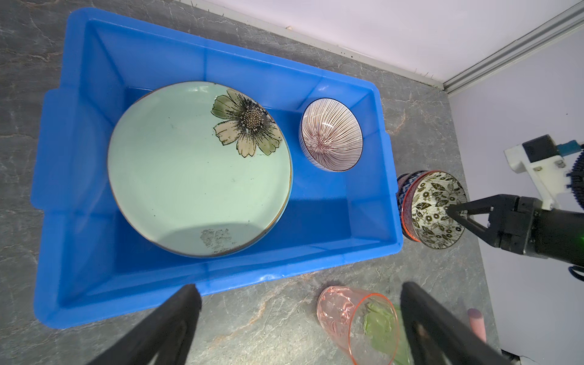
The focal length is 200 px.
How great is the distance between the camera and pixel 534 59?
0.497 metres

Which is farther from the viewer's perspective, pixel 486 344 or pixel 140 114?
pixel 140 114

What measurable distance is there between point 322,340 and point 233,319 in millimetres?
144

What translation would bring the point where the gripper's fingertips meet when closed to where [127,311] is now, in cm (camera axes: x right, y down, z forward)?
(-12.8, 4.3, 6.2)

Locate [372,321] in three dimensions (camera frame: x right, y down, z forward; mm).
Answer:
(110, 192, 296)

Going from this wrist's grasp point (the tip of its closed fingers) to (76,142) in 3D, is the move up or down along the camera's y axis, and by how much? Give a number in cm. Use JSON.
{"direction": "up", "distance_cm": 7.9}

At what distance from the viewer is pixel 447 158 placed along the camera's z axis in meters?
0.560

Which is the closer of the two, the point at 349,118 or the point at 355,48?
the point at 349,118

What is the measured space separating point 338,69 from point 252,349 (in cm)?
48.7

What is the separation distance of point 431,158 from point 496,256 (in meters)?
0.289

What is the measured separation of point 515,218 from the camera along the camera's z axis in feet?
0.841

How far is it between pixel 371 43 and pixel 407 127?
8.17 inches

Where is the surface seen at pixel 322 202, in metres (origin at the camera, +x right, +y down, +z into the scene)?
(0.046, 0.037, 0.357)

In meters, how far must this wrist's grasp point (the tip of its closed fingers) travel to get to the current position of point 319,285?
0.265

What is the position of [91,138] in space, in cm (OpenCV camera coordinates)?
(-18.5, -3.5, 18.6)

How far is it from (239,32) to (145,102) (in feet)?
0.703

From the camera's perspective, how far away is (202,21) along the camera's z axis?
1.086 feet

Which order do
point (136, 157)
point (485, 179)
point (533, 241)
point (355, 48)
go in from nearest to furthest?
point (136, 157), point (533, 241), point (355, 48), point (485, 179)

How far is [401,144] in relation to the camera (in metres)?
0.485

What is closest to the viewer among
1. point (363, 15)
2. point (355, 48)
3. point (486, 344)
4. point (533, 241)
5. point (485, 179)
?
point (486, 344)

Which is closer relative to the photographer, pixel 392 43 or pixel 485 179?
pixel 392 43

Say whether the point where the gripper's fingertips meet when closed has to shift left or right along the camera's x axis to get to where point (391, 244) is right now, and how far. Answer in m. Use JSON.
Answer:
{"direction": "right", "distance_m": 0.132}

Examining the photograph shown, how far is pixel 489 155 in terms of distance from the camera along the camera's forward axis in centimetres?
55.1

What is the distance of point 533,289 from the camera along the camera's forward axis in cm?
47.8

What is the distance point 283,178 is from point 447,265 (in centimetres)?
45.9

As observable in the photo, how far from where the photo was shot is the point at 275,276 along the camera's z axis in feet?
0.678

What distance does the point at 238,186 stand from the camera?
0.879 feet
